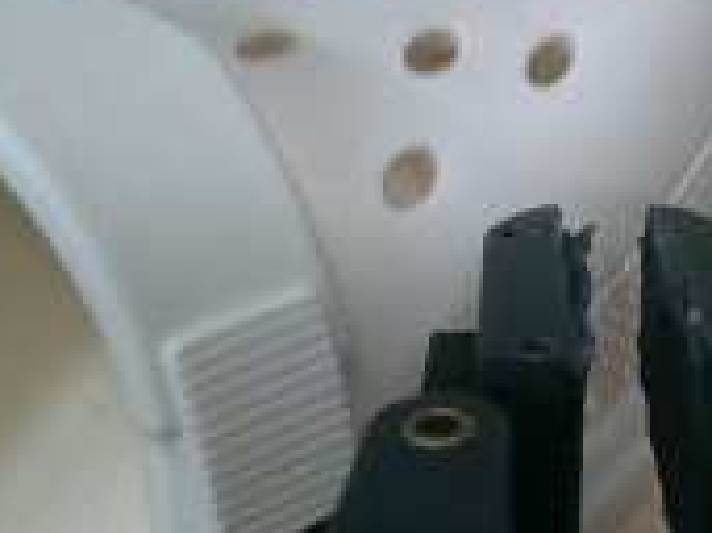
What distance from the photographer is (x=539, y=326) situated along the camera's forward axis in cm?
8.0

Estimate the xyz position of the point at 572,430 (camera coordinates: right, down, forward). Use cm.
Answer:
(1.9, 1.4, 7.6)

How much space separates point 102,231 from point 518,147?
4.9cm

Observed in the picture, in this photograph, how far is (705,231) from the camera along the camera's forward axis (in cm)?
9.3

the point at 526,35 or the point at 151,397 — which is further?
the point at 526,35

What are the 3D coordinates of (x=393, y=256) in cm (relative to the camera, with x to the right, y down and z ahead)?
(0.5, -0.1, 10.2)

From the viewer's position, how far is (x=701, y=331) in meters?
0.08

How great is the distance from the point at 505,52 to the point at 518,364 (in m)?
0.06

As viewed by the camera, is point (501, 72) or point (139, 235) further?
point (501, 72)

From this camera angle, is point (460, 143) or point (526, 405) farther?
point (460, 143)

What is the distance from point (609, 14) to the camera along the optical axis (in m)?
0.12

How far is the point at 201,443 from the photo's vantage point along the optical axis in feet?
0.29

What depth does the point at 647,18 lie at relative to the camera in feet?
0.39

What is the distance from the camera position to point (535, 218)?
4.01 inches

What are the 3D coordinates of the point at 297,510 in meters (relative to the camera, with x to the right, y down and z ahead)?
(-0.005, 0.024, 0.094)

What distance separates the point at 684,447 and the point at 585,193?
3.9 cm

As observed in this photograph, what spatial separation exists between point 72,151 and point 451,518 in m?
0.05

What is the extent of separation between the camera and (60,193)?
0.09 m

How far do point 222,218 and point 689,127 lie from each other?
0.205ft

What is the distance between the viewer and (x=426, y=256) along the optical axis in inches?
4.06

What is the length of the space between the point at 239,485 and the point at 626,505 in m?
0.08
